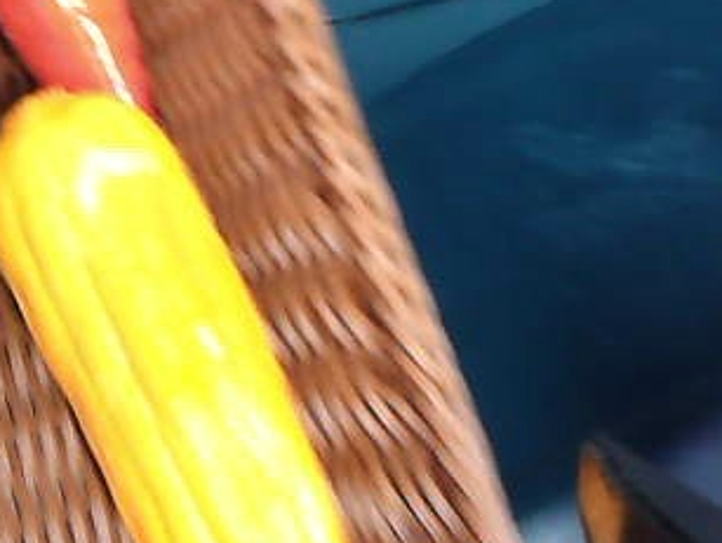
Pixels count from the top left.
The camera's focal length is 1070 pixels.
**Question:** How much farther off is point x=445, y=97 than point x=5, y=48 in centimeters?
**Answer:** 7.0 cm

**Question:** Quick one: depth of point x=619, y=490 in centimeters?
**Answer:** 11.1 cm

**Question:** please estimate depth for point x=577, y=273
Measure in centimeters.
**Answer:** 33.9 cm

**Question:** Work out how far point x=577, y=273 is from point x=365, y=523. Measure in centimeters.
**Answer:** 12.9 cm

**Question:** Which is nearest the camera out of point x=457, y=240 and point x=365, y=523?
**Answer:** point x=365, y=523

**Question:** What's the camera depth reading for point x=29, y=339 in centimeters?
**Answer:** 25.0 cm

**Question:** How far does point x=5, y=48 sit from point x=29, y=339 in centimeters?
**Answer:** 7.7 cm

**Question:** How far apart, point to point, are point x=457, y=240 and point x=619, y=490 in centimeters?
**Answer:** 21.4 cm

